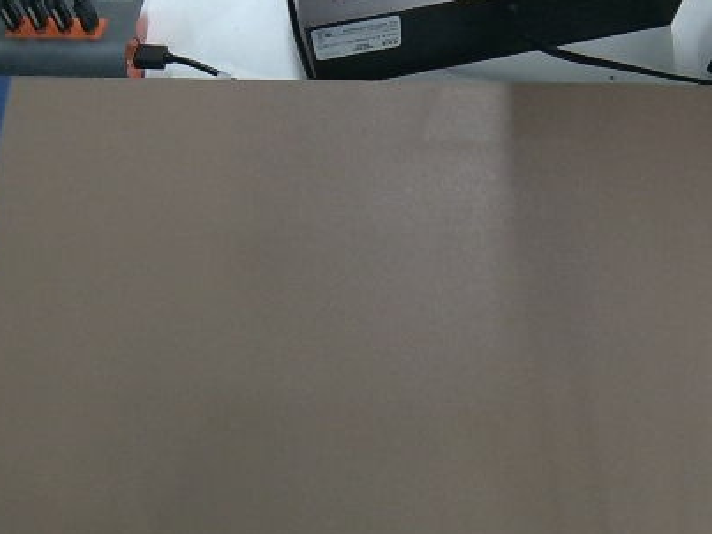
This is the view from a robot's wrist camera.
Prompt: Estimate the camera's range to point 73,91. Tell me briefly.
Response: It's roughly 412 millimeters from the lens.

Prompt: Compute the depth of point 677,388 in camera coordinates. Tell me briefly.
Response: Estimated at 343 millimeters.

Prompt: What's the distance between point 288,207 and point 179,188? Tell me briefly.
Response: That's roughly 52 millimeters.

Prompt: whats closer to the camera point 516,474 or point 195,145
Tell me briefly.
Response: Point 516,474 is nearer the lens.

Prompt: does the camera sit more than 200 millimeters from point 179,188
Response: Yes.

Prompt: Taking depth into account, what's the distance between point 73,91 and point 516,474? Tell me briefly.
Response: It comes to 276 millimeters.

